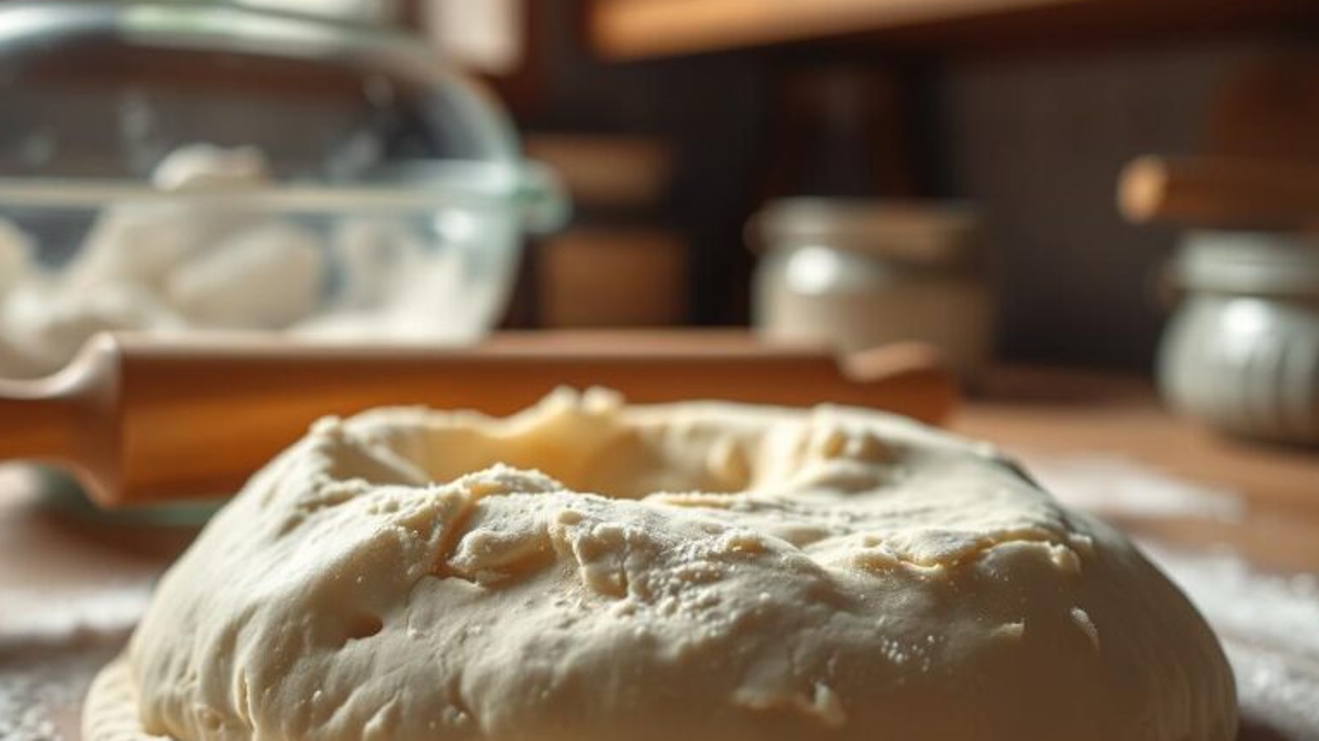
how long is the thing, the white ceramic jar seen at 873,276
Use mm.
Roughly 120 mm.
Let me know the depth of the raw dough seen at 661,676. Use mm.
Roughly 508 mm.
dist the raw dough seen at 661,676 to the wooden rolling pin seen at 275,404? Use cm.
Roughly 26.7 cm.
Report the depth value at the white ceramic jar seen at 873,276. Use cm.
Roughly 113.9 cm.
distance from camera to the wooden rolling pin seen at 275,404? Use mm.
Roughly 739 mm.
